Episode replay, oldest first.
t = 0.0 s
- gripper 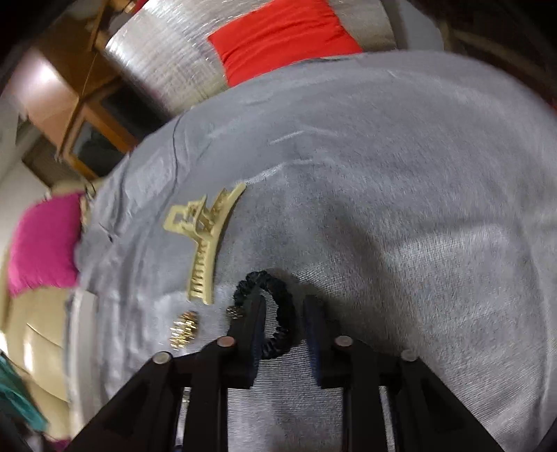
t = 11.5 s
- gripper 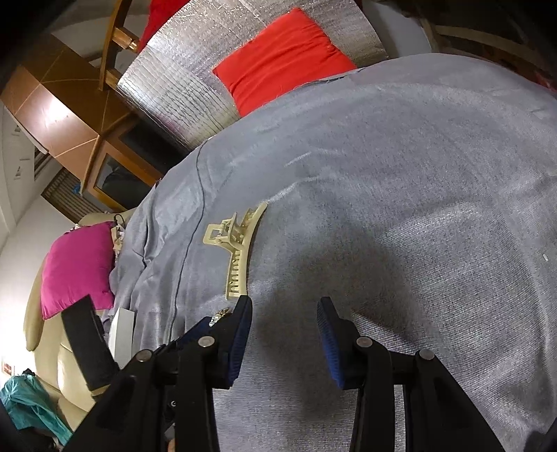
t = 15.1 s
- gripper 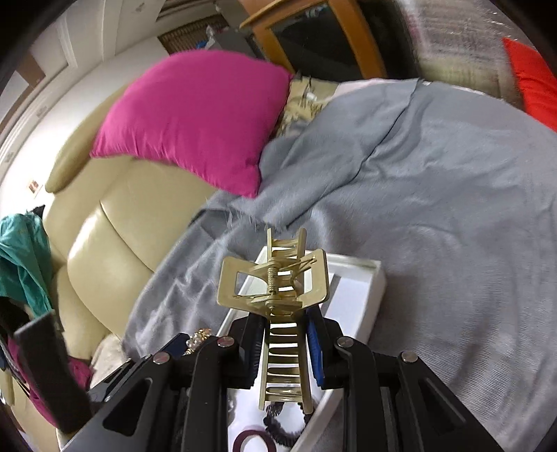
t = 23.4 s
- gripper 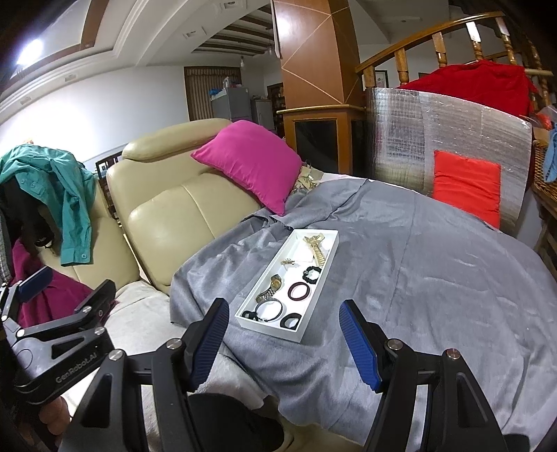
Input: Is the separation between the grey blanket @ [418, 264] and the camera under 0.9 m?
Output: yes
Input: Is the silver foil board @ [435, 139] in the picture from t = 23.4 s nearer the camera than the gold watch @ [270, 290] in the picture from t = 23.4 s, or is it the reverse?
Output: gold watch
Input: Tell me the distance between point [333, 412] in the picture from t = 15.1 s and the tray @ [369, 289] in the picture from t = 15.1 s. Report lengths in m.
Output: 0.112
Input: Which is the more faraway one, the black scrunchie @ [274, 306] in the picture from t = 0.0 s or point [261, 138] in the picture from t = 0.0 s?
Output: point [261, 138] in the picture from t = 0.0 s
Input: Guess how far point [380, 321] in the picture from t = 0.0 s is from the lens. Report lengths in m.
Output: 0.097
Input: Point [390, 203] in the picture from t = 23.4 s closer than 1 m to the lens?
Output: yes
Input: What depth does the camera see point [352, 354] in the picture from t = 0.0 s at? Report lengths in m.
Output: 0.069
